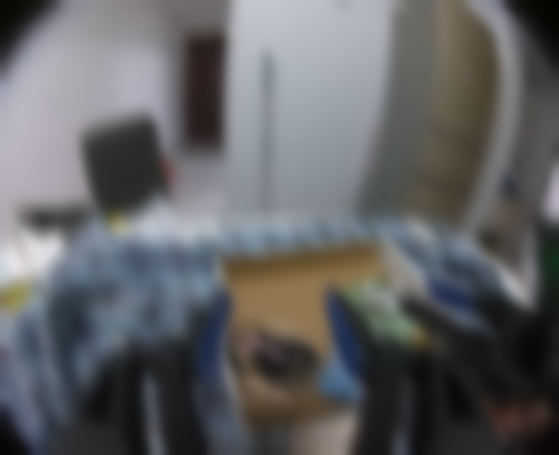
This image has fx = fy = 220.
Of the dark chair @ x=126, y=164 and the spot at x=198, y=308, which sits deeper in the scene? dark chair @ x=126, y=164
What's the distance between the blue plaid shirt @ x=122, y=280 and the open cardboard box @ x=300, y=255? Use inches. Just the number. 8.3
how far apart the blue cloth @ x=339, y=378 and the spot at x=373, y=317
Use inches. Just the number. 3.1
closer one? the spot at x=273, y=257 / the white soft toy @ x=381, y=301 white soft toy @ x=381, y=301
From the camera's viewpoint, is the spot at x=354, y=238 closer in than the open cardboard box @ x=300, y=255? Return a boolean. false
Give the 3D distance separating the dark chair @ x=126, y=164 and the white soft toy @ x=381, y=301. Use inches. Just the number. 37.1
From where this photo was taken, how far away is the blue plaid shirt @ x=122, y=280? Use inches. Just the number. 6.8
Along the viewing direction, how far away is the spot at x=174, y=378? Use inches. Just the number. 2.1
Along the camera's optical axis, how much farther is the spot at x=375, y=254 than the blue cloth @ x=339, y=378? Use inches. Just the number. 6.3
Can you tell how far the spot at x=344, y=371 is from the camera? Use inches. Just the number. 6.0
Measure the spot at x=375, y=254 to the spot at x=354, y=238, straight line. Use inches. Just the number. 2.3
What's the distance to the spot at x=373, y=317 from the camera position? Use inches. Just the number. 7.9
